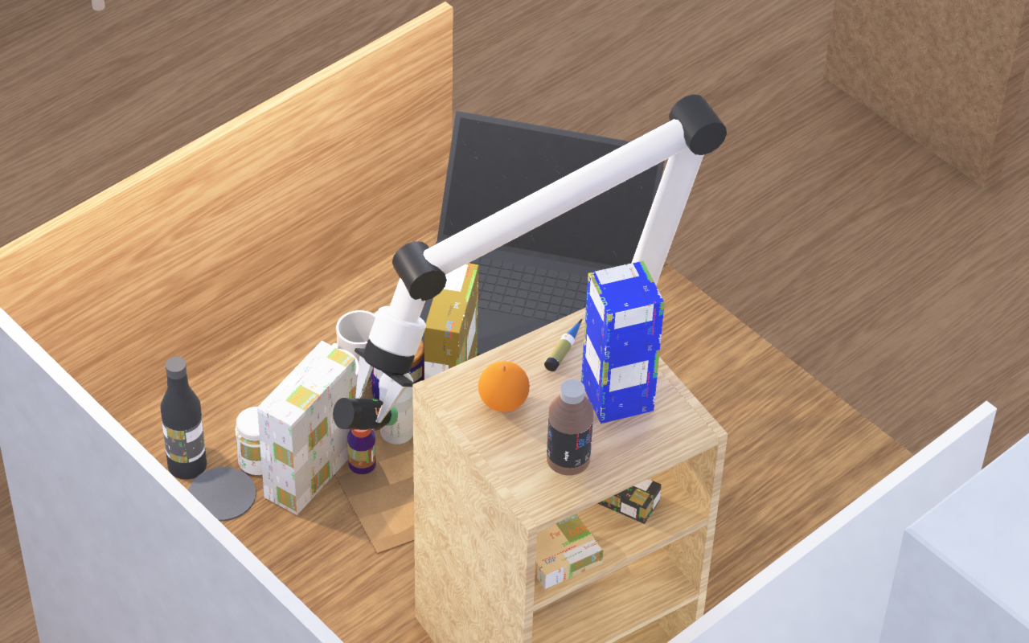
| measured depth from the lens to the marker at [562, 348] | 3.25 meters |
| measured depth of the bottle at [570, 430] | 3.06 meters |
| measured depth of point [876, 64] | 5.26 meters |
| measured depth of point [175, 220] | 4.05 meters |
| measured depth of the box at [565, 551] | 3.21 meters |
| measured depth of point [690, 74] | 5.42 meters |
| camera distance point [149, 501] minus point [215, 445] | -0.51 meters |
